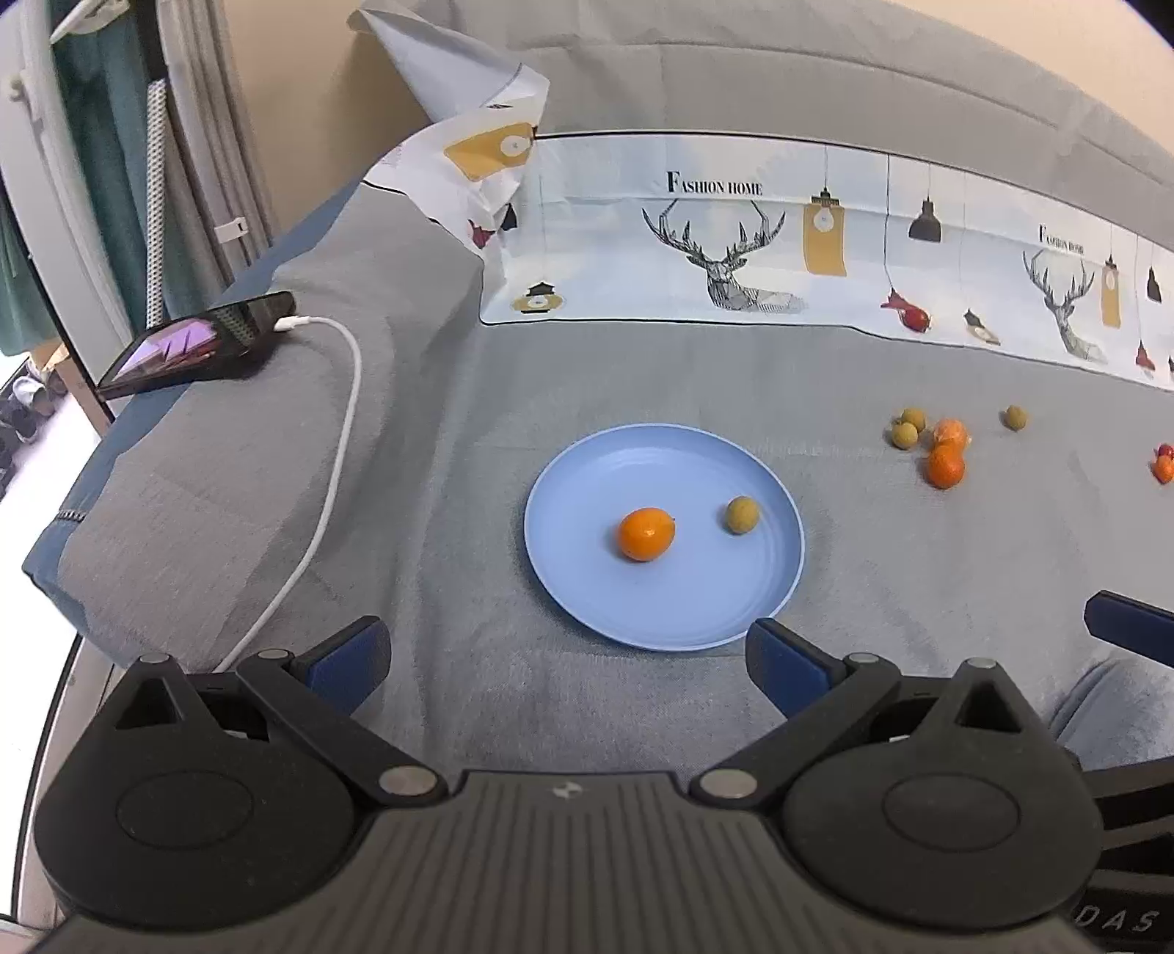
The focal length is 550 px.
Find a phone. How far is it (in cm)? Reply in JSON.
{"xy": [199, 346], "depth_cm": 27.0}
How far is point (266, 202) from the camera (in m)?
0.783
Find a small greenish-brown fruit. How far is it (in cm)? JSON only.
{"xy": [742, 514], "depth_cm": 36.9}
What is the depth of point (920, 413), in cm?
43.7
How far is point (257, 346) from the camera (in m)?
0.263
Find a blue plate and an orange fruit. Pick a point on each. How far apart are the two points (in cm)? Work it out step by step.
Blue plate: at (683, 617), depth ≈ 33.4 cm
Orange fruit: at (646, 534), depth ≈ 35.1 cm
Gap in the image plane ≈ 5.6 cm
Depth gap = 35.1 − 33.4 = 1.7 cm
Distance = √(gap in the image plane² + depth gap²) = √(5.6² + 1.7²) = 5.9 cm
